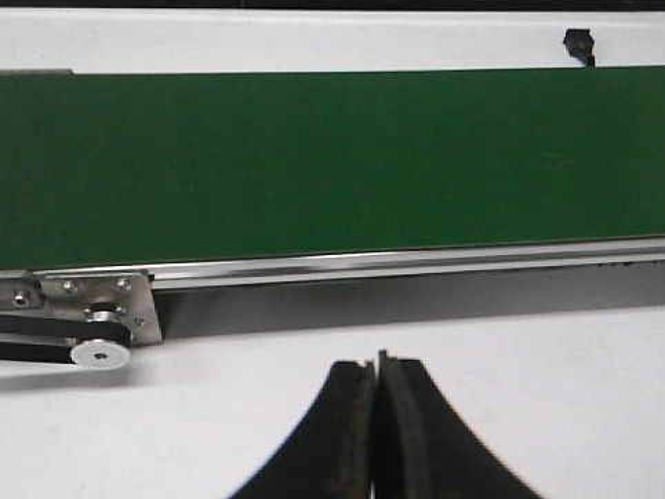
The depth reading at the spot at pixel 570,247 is 359 millimetres.
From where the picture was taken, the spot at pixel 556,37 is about 593 millimetres away.
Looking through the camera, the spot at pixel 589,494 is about 344 millimetres away.
